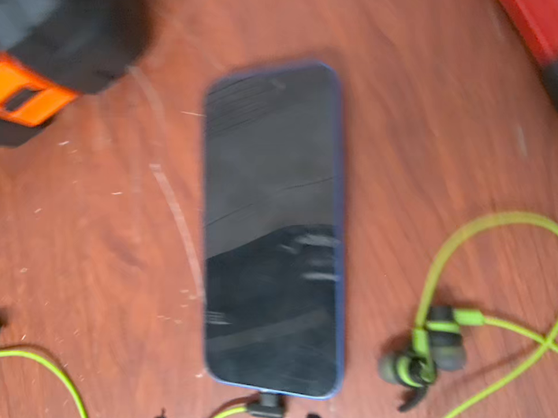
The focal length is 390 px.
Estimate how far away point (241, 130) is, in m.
0.202
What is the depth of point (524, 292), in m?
0.157
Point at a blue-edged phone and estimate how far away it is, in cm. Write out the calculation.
Pixel: (275, 279)
Edge pixels: (204, 231), (342, 230)
Span in the image = √((342 - 204)² + (231 - 230)²) = 138 px
Physical span ≈ 7.1 cm
Distance = focal length × physical span / span in the image = 390 × 7.1 / 138 = 20.1 cm
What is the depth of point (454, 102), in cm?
16.9
